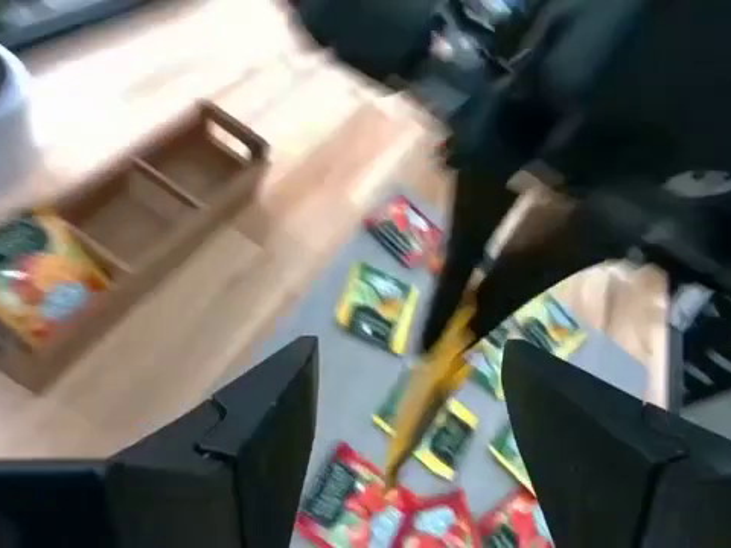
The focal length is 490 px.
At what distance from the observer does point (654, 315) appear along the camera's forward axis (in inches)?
24.75

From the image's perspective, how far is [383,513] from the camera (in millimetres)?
351

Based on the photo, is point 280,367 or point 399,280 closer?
point 280,367

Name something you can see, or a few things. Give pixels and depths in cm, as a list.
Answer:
- orange sachet (31, 274): 29.4 cm
- wooden tray (99, 261): 32.8 cm

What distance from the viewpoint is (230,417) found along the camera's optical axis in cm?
6.8

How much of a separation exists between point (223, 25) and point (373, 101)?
0.201 m

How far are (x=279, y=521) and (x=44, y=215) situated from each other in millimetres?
310

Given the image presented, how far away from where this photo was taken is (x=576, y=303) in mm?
577

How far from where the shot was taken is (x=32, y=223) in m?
0.304

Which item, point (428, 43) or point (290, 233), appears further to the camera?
point (290, 233)

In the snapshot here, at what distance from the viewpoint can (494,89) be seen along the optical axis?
0.153 metres

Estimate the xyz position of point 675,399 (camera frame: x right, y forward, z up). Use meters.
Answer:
(0.358, 0.555, -0.145)

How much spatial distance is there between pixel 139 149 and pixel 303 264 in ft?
0.527

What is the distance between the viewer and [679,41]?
0.106 m

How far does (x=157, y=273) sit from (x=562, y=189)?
0.981 feet

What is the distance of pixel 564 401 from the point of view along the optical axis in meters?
0.078

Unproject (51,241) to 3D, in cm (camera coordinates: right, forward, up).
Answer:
(-19.6, 30.9, 2.0)
